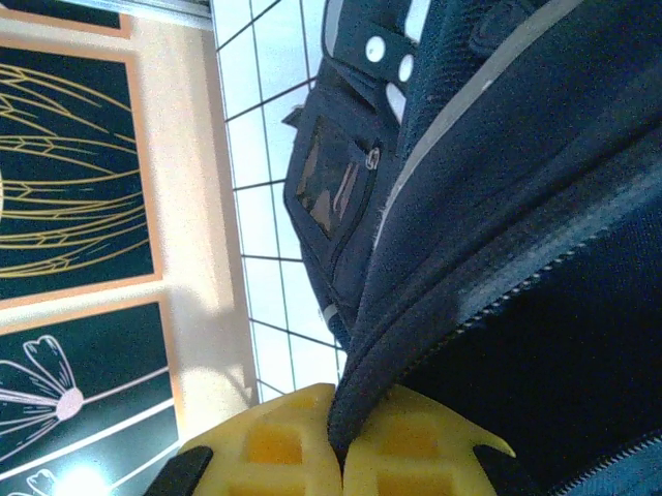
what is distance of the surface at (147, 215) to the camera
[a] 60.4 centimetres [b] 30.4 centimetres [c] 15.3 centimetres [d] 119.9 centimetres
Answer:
a
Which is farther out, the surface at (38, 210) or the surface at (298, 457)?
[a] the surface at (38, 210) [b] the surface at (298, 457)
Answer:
a
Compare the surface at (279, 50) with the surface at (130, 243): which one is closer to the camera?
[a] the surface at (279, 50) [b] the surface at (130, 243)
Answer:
a
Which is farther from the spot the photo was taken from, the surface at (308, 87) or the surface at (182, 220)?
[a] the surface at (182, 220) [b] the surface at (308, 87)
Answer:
a
